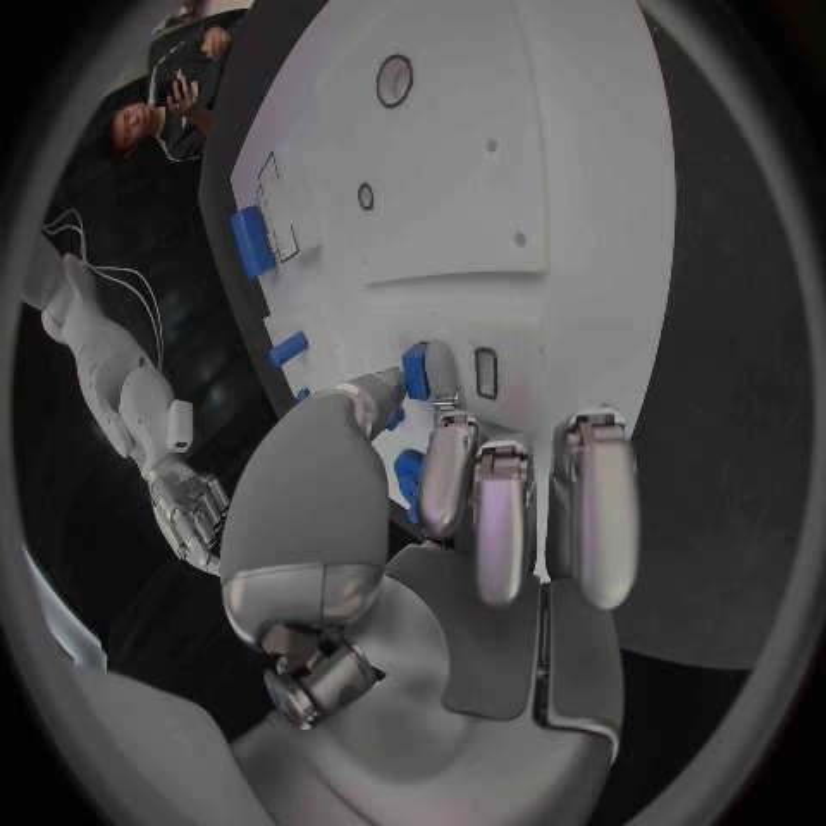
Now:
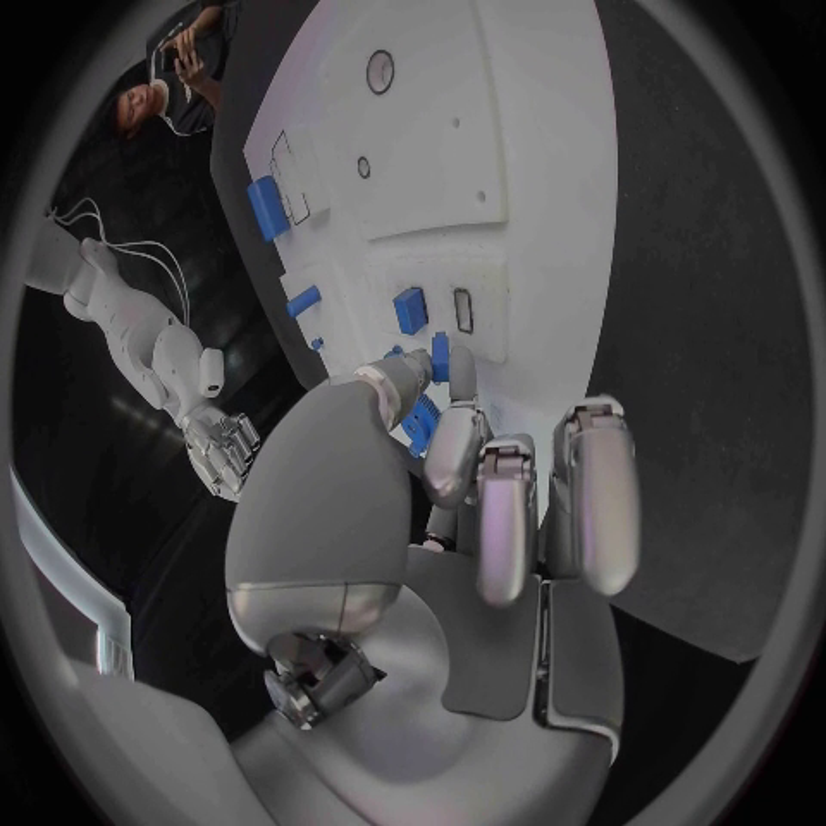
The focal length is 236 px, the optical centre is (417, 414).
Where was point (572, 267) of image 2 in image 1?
[618, 328]
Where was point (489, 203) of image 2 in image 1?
[530, 249]
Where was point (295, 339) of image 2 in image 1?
[279, 387]
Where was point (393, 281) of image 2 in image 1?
[397, 333]
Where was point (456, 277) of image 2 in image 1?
[480, 335]
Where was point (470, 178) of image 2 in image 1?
[507, 215]
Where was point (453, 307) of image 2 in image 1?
[473, 368]
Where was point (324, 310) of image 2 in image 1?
[312, 360]
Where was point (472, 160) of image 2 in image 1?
[510, 194]
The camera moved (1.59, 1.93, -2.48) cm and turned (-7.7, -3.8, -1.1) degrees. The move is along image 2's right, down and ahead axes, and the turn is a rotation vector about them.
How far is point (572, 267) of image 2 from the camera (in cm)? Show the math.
Same point in image 1: (618, 328)
Lens distortion: too large to triangulate
Depth ≈ 8.9 cm
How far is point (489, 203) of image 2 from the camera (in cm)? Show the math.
Same point in image 1: (530, 249)
Lens distortion: too large to triangulate
Depth ≈ 9.2 cm
